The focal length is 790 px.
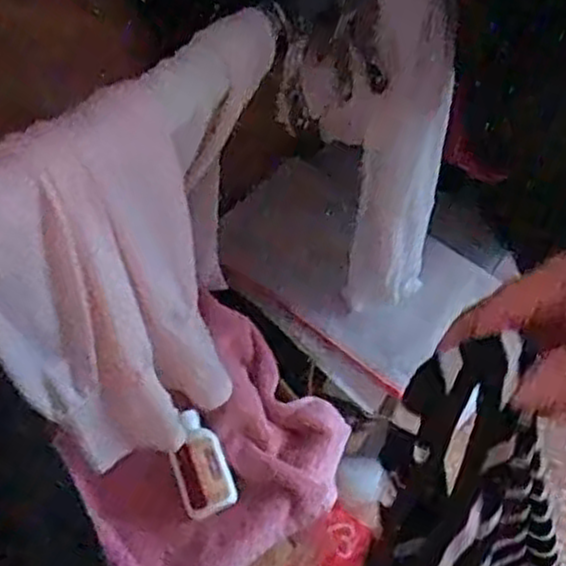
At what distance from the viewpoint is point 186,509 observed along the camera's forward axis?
721 millimetres

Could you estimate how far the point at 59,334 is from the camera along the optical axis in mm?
504

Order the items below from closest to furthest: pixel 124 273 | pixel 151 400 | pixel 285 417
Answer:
pixel 124 273 < pixel 151 400 < pixel 285 417

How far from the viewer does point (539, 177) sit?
2.844ft

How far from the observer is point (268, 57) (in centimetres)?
52.0

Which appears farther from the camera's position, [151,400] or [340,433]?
[340,433]

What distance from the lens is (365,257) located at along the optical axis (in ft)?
2.820

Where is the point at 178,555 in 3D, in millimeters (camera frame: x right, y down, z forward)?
(-92, 239, 703)

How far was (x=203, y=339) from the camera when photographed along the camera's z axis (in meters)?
0.602

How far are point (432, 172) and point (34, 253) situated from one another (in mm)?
435

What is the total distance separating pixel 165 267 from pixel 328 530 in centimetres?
62.8

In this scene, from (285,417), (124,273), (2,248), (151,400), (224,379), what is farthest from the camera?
(285,417)

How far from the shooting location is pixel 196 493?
2.380 ft

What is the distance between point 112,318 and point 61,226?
8.5cm

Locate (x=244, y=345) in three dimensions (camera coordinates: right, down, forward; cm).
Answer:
(-3.9, 6.3, 79.7)

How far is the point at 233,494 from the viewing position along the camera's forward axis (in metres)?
0.728

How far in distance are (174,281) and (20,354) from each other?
0.374 feet

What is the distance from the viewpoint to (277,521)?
0.730m

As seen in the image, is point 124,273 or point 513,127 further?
point 513,127

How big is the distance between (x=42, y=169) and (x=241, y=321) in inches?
15.97

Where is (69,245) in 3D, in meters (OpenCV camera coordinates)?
(-0.126, -0.022, 0.466)

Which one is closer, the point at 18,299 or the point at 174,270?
the point at 18,299

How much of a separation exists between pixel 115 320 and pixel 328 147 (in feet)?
1.081
